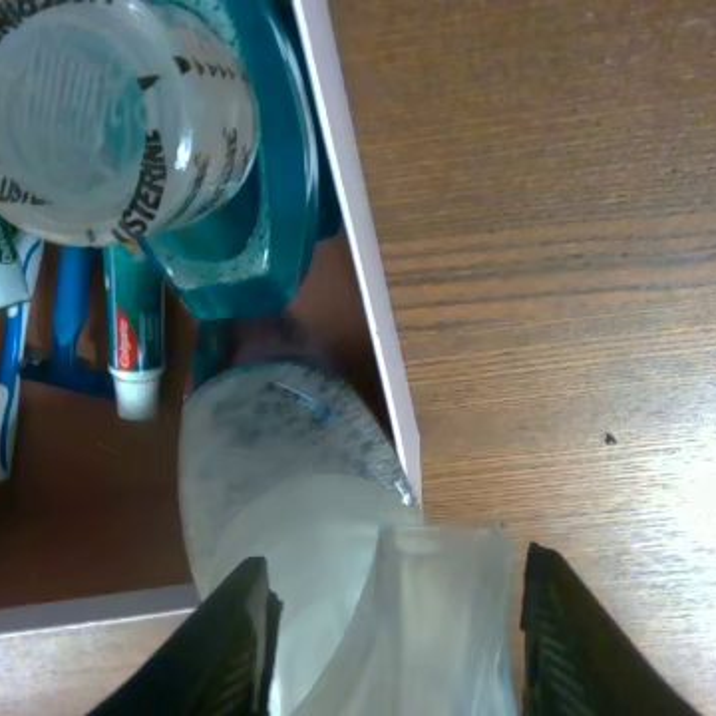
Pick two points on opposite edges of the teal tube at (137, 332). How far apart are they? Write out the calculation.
Real span ≈ 1.9 cm
Edge pixels: (110, 334), (161, 331)
Apparent span = √((161 − 110)² + (334 − 331)²) = 51 px
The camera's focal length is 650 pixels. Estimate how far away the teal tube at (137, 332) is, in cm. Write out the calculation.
Depth = focal length × real span ÷ apparent span = 650 × 1.9 ÷ 51 = 24.2 cm
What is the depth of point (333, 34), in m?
0.227
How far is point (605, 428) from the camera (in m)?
0.273
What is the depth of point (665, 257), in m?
0.248
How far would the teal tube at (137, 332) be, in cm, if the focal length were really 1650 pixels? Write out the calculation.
Depth = focal length × real span ÷ apparent span = 1650 × 1.9 ÷ 51 = 61.5 cm
